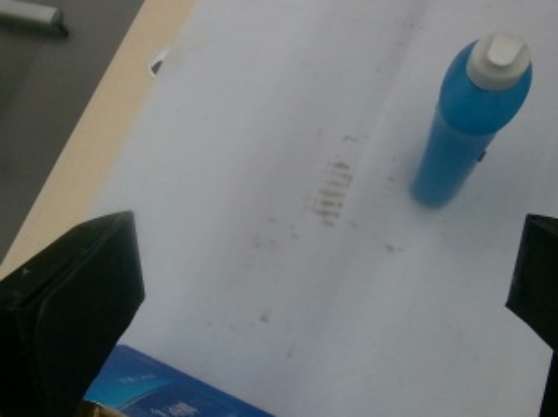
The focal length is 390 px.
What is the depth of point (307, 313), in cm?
39.1
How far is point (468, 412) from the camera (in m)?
0.346
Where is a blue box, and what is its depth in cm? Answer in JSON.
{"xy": [154, 396], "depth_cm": 29.9}
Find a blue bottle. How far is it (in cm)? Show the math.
Position in the image: (488, 76)
Edge pixels: (439, 104), (495, 133)
Span in pixels = sqrt((495 - 439)^2 + (133 - 104)^2) = 63 px
True span ≈ 4.1 cm
Distance from the camera = focal length * true span / span in pixels = 390 * 4.1 / 63 = 25.4 cm
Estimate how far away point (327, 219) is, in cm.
41.5
